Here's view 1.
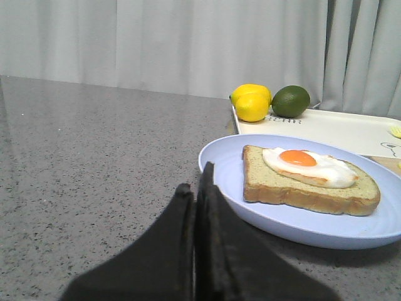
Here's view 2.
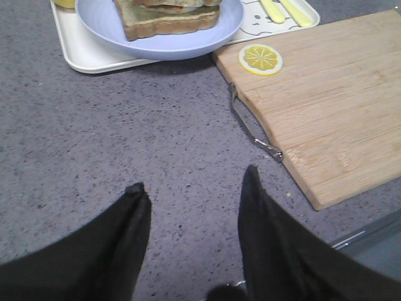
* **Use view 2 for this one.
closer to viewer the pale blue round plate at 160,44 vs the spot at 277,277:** spot at 277,277
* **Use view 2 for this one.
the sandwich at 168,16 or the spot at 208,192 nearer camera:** spot at 208,192
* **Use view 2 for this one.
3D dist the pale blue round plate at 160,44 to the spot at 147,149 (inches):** 6.3
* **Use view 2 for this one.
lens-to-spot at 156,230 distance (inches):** 10.9
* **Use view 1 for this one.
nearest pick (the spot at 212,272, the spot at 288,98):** spot at 212,272
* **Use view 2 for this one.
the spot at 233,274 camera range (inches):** 10.3
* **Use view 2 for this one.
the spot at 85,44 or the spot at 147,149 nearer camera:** spot at 147,149
